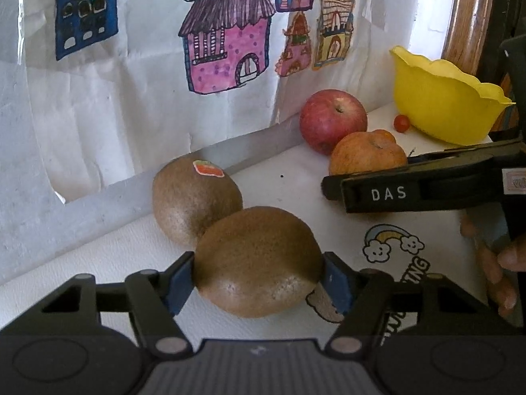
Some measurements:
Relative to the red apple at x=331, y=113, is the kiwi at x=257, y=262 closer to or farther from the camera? closer
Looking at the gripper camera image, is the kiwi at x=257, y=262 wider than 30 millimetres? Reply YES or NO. YES
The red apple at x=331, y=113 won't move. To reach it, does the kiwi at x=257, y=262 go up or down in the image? up
